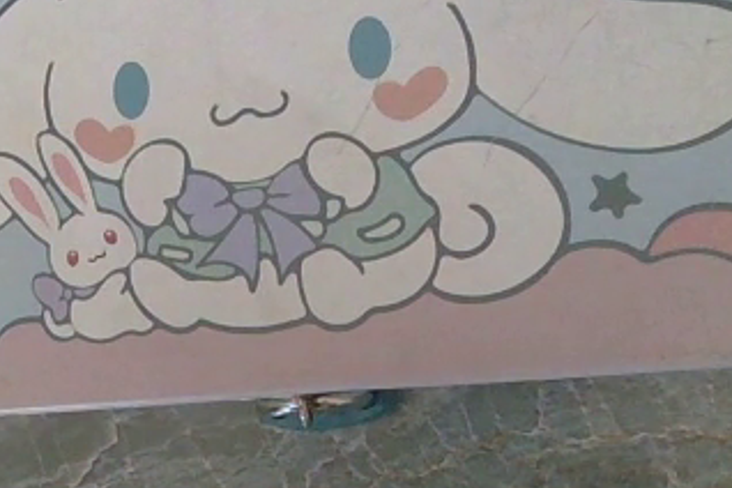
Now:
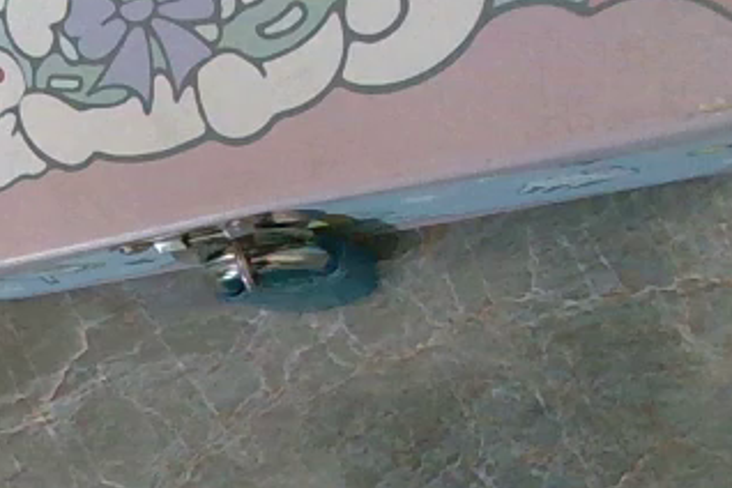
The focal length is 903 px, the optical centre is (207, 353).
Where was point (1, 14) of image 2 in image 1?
[117, 183]
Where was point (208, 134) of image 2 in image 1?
[307, 318]
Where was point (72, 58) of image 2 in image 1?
[184, 232]
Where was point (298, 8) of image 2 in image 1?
[396, 219]
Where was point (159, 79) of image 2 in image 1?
[265, 263]
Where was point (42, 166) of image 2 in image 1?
[149, 325]
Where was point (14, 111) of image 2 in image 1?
[125, 272]
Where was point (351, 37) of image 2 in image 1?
[442, 252]
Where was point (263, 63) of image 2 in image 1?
[362, 262]
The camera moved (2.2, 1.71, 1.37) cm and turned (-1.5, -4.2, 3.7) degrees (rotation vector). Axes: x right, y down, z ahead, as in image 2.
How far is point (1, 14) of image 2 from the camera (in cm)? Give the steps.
Same point in image 1: (117, 183)
Lens distortion: small
With the camera's turn undone = (117, 183) rotated by (1.5, 4.2, -3.7) degrees = (172, 163)
Shift in x = 172 − 1 = 171 px
Pixels from centre = 172 − 207 = -35 px
Depth = (focal length × move right − pixels from centre × move ahead) / shift = (903 × 2.2 − (-35) × 1.37) / 171 = (1986.6 − (-47.95)) / 171 = 2034.55 / 171 = 11.9 cm
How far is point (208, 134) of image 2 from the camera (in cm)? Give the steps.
Same point in image 1: (307, 318)
Lens distortion: small
With the camera's turn undone = (307, 318) rotated by (1.5, 4.2, -3.7) degrees = (372, 285)
Shift in x = 372 − 208 = 164 px
Pixels from centre = 372 − 207 = 165 px
Depth = (focal length × move right − pixels from centre × move ahead) / shift = (903 × 2.2 − 165 × 1.37) / 164 = (1986.6 − 226.05) / 164 = 1760.55 / 164 = 10.7 cm
